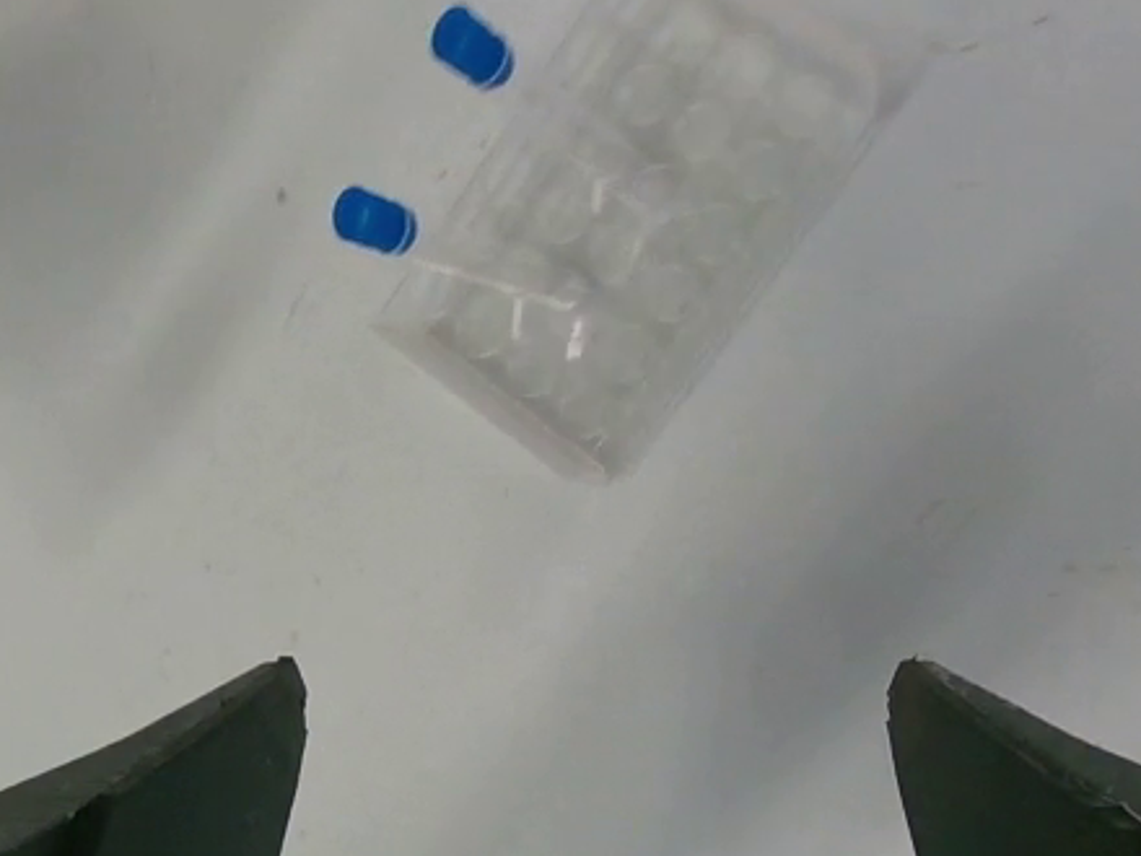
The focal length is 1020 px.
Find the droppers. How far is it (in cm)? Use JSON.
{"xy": [377, 214], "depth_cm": 23.2}
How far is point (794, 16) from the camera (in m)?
0.289
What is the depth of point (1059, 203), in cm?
27.1
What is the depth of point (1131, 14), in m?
0.266
